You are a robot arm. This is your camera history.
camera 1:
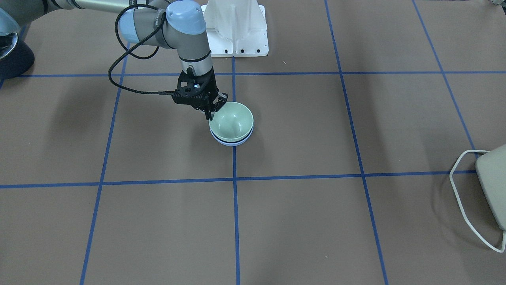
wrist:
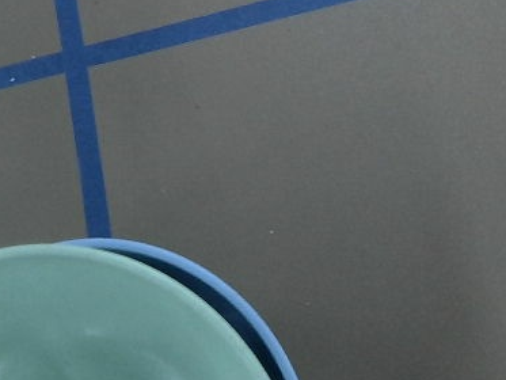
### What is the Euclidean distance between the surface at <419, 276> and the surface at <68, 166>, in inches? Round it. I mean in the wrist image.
approximately 6 inches

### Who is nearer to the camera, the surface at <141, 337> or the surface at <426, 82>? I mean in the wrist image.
the surface at <141, 337>

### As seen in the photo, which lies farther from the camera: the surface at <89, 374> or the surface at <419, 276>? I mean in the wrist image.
the surface at <419, 276>

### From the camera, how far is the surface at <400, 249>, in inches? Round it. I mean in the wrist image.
approximately 9 inches

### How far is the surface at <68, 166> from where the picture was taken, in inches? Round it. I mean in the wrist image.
approximately 10 inches

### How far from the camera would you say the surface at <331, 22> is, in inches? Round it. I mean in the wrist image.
approximately 10 inches

